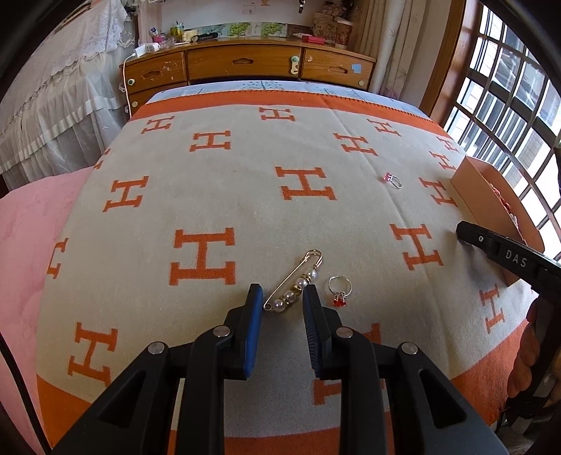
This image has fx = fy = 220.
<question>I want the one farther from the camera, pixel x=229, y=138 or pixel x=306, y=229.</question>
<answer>pixel x=229, y=138</answer>
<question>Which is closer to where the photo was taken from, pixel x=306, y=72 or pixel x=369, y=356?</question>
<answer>pixel x=369, y=356</answer>
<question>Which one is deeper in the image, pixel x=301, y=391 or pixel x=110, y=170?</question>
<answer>pixel x=110, y=170</answer>
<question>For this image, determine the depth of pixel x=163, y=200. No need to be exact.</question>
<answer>7in</answer>
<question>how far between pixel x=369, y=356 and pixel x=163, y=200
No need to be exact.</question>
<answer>7in</answer>
